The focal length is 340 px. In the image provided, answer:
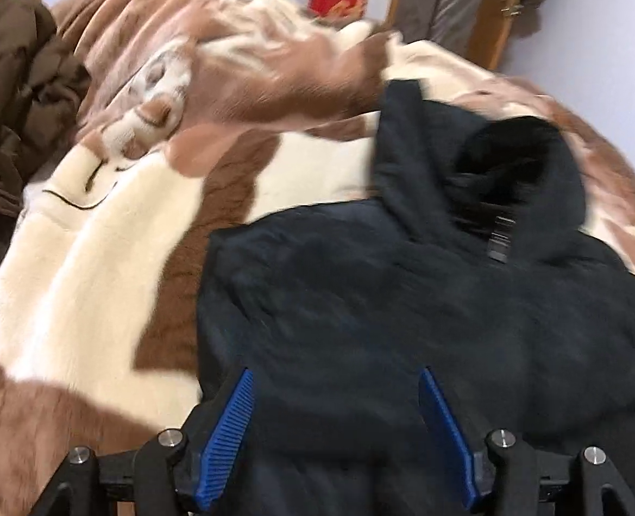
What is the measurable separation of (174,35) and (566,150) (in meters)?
0.554

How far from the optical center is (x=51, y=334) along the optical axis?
19.5 cm

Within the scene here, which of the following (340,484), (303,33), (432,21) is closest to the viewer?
(340,484)

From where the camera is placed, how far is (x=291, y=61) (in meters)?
0.450

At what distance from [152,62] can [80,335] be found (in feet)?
1.276

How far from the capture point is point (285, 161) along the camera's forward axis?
38.2 cm

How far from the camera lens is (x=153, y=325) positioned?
23.0 cm

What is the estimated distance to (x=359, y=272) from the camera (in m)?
0.208

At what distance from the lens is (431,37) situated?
2.337 m

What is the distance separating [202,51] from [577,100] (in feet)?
6.576

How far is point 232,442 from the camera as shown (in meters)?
0.084

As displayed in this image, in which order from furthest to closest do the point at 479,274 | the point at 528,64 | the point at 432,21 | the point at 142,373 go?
the point at 432,21 > the point at 528,64 > the point at 479,274 > the point at 142,373

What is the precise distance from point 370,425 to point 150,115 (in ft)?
1.368

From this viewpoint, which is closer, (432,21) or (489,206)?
(489,206)

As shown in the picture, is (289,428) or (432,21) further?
(432,21)

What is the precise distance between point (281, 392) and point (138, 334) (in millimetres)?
129

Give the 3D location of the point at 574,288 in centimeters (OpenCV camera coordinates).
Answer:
(24.3, 2.4, 24.7)

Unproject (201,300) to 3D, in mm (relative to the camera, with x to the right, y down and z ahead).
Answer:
(-75, 26, 204)

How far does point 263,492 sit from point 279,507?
11 millimetres

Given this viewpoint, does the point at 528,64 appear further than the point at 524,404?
Yes

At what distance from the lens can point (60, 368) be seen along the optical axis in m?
0.181

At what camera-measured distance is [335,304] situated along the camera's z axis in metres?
0.197

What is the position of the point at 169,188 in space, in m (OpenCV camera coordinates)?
(-0.160, -0.077, 0.332)
